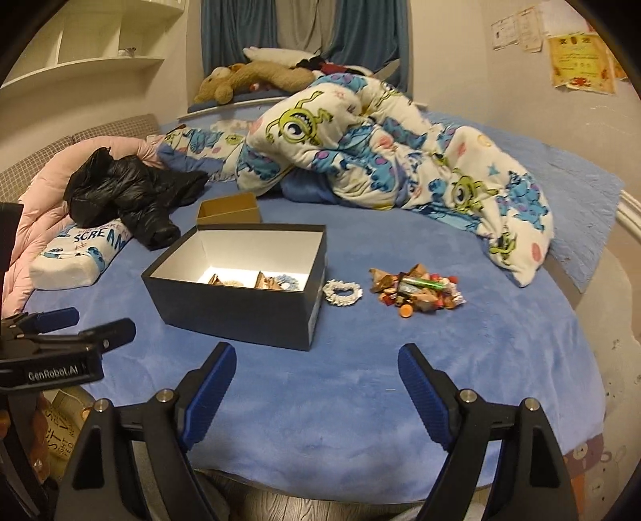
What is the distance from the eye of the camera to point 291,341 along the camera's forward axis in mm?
370

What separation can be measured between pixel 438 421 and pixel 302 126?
842mm

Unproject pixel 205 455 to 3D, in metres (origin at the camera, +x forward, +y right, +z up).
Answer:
(0.244, -0.150, -0.244)

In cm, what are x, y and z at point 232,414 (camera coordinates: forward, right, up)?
(29.5, -11.7, -19.5)

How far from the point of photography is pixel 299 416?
0.971 ft

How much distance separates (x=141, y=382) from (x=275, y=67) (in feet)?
5.126

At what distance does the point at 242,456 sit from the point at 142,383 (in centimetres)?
21.7

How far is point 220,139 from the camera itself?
1.270 metres

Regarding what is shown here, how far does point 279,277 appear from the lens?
0.520m

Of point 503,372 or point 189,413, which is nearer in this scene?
point 189,413

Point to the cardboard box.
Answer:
(228, 211)

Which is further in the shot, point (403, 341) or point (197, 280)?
point (197, 280)

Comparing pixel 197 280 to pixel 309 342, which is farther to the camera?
pixel 197 280

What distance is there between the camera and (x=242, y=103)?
1183mm

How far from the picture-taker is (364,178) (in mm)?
791

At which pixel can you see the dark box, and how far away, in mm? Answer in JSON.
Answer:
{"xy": [236, 317], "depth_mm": 358}

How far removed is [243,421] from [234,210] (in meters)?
0.734

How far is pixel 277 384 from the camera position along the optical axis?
33.5cm

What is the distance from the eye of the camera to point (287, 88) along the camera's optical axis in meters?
1.062
